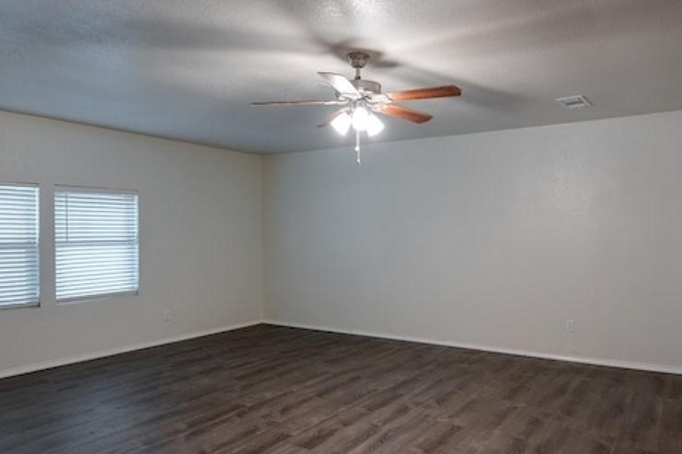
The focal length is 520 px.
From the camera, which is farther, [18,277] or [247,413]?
[18,277]

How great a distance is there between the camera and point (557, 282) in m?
5.24

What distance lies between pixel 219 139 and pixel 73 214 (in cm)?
175

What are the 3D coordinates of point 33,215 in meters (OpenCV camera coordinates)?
(-2.91, -0.10, 5.09)

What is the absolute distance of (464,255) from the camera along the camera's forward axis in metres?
5.82

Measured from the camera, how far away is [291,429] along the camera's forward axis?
137 inches

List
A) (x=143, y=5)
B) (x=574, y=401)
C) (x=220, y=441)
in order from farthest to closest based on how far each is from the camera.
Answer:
1. (x=574, y=401)
2. (x=220, y=441)
3. (x=143, y=5)

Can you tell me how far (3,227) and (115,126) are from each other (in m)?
1.43

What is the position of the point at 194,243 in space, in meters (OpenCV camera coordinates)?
(-1.81, 0.21, 6.56)

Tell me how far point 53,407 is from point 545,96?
4.46 meters

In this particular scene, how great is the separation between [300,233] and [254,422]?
12.5ft

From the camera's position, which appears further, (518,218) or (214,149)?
(214,149)

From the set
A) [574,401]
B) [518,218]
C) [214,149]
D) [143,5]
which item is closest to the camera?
[143,5]

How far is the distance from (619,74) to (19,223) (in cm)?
520

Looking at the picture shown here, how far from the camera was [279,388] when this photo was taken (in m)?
4.39

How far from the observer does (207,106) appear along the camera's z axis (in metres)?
4.56

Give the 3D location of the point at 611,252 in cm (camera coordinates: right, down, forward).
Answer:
(262, 25, 495)

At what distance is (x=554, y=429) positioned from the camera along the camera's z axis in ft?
11.1

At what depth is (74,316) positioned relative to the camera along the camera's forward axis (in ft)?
17.6

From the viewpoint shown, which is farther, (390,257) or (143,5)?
(390,257)

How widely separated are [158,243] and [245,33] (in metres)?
3.89

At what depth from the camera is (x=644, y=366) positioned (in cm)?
477

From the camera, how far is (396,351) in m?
5.67
